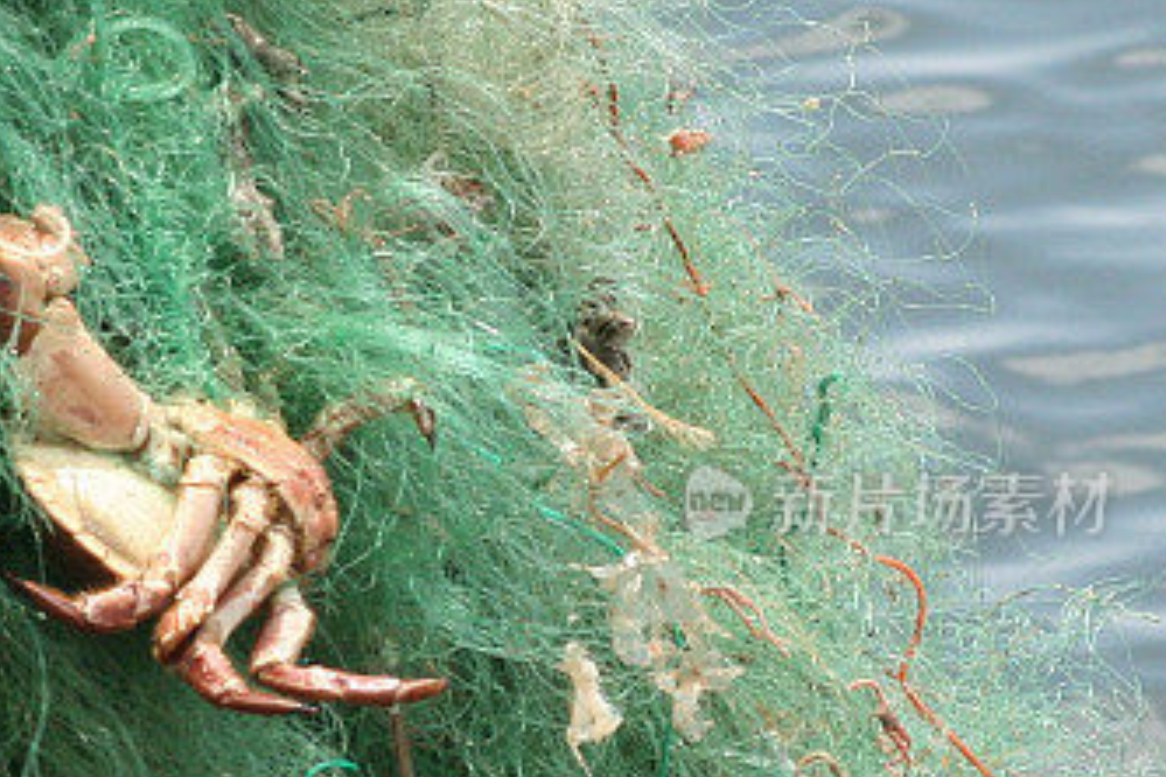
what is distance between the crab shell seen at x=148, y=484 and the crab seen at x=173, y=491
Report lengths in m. 0.01 m
